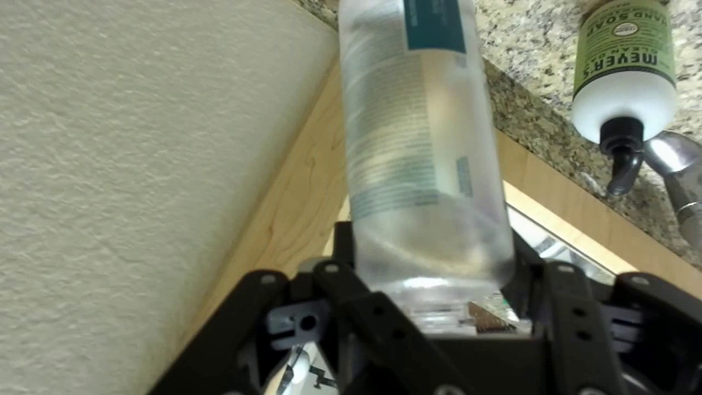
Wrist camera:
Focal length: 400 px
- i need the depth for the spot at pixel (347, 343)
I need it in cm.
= 9.9
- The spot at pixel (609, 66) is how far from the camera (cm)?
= 30.5
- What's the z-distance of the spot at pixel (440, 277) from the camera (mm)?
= 126
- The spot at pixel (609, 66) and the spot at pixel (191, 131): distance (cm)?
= 32.9
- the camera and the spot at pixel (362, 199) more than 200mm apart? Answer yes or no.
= No
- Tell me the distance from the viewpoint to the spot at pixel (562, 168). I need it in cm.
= 43.9
